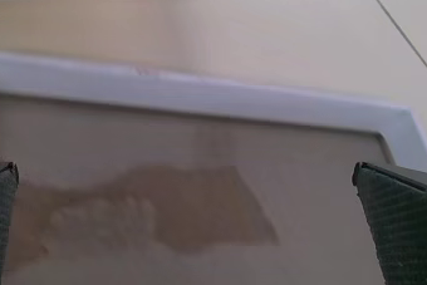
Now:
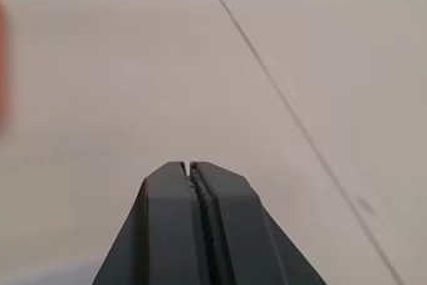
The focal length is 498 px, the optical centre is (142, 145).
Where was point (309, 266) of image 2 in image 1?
on the gripper
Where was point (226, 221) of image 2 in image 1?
on the gripper
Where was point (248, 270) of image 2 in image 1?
on the gripper
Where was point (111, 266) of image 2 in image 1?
on the gripper
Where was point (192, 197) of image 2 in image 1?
on the gripper
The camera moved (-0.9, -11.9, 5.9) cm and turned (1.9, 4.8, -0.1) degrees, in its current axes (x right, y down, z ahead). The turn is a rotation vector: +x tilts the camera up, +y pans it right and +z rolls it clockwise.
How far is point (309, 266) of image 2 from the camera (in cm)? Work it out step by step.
In image 1: it moves with the camera, so can't triangulate
Depth by eye: about 6.9 cm
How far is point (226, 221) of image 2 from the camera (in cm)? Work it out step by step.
In image 1: it moves with the camera, so can't triangulate
Depth by eye: about 7.2 cm
